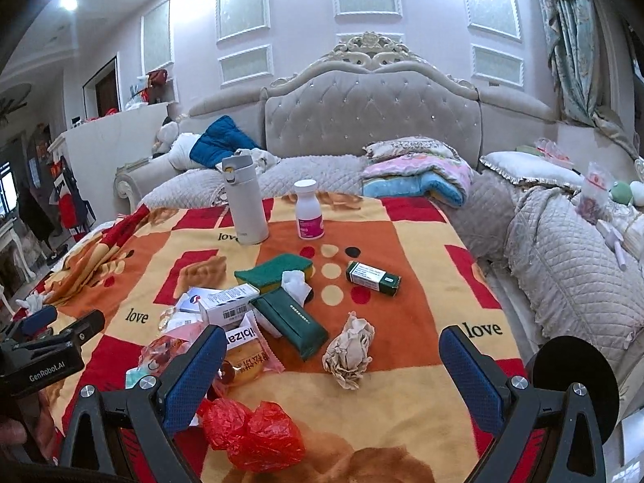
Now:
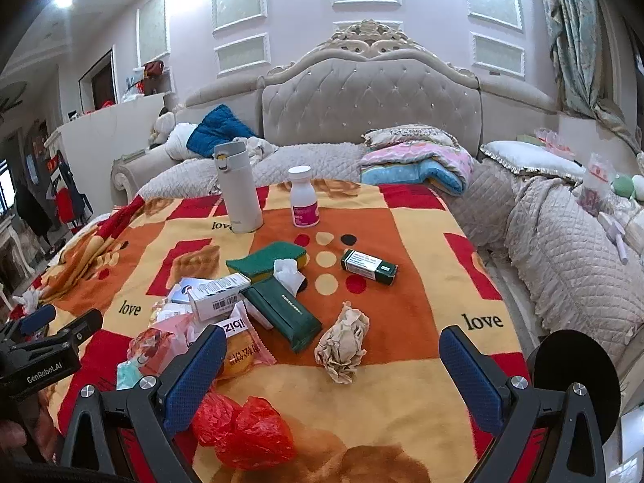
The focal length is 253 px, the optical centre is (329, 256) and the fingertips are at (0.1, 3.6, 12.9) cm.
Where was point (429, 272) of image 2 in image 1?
[430, 283]
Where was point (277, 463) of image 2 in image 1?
[287, 465]
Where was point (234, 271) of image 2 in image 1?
[242, 281]
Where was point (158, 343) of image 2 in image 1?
[170, 350]
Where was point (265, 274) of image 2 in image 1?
[274, 285]
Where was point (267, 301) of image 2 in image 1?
[276, 311]
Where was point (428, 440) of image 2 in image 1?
[431, 442]
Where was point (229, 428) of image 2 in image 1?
[242, 431]
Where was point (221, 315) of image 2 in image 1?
[231, 324]
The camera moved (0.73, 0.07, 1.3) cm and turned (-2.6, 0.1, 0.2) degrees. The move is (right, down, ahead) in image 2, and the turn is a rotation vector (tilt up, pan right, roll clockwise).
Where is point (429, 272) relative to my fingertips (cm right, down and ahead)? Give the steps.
In image 1: (430, 283)
Lens distortion: small
Corrected for the turn = (430, 283) rotated by (2.6, -0.1, -0.2) degrees = (429, 271)
Parallax in y = 271 - 272 = -1 px, too small to triangulate
Depth ≈ 33.0 cm
Right of the camera ≈ 13.9 cm
Down from the camera ≈ 2.3 cm
Offset = (right, down, depth) - fingertips = (13.9, 2.3, 33.0) - (0.1, 3.6, 12.9) = (13.8, -1.3, 20.1) cm
Would the fingertips close on that exact spot? no
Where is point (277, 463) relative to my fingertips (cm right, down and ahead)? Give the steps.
In image 1: (287, 465)
Lens distortion: large, but it has little effect on this depth
Corrected for the turn = (287, 465) rotated by (2.6, -0.1, -0.2) degrees = (289, 447)
Parallax in y = 447 - 463 = -16 px
Pixels from centre = 447 - 256 = 191 px
Depth = (focal length · move down - pixels from centre · move ahead) / parallax = (253 · 0.07 - 191 · 1.3) / (-16) = (17.71 - 248.3) / (-16) = -230.59 / (-16) = 14.4 cm
Right of the camera ≈ -4.0 cm
Down from the camera ≈ 16.0 cm
Offset = (right, down, depth) - fingertips = (-4.0, 16.0, 14.4) - (0.1, 3.6, 12.9) = (-4.1, 12.4, 1.5) cm
Would the fingertips close on that exact spot? no
